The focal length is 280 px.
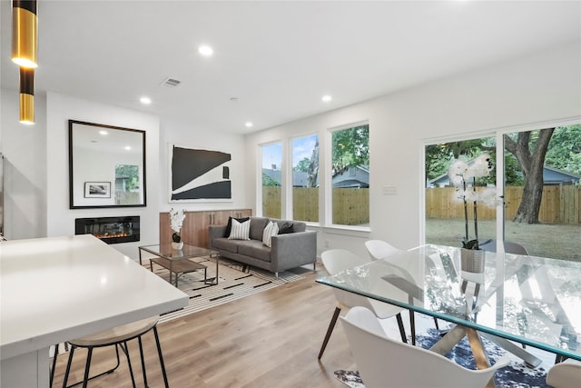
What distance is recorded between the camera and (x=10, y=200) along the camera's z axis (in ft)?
13.2

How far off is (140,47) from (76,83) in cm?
162

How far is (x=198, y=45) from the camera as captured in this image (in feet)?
9.18

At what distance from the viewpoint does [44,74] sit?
343cm

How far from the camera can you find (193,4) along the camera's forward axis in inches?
86.6

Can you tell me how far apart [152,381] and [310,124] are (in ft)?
15.0

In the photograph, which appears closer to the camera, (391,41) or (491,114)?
(391,41)

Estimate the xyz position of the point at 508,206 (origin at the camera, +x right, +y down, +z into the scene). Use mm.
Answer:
(2530, 147, 3215)

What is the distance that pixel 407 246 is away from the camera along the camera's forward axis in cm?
396

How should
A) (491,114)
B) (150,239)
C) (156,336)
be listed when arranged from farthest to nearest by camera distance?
(150,239)
(491,114)
(156,336)

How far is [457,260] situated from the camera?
2.32m

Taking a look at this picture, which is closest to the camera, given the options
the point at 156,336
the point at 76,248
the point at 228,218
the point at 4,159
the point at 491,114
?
the point at 156,336

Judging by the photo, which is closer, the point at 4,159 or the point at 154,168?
the point at 4,159

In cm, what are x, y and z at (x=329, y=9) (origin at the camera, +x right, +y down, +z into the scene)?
(32, -151, 227)

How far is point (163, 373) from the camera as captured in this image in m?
1.39

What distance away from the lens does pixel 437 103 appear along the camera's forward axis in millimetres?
3701

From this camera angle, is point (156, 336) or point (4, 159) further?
point (4, 159)

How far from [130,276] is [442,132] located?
12.6ft

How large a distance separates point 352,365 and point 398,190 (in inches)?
106

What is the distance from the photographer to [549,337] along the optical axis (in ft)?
3.60

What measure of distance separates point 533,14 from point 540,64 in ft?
2.84

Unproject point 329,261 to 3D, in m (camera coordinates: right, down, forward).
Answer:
(0.31, 0.53, 2.18)

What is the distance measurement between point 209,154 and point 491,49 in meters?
5.14
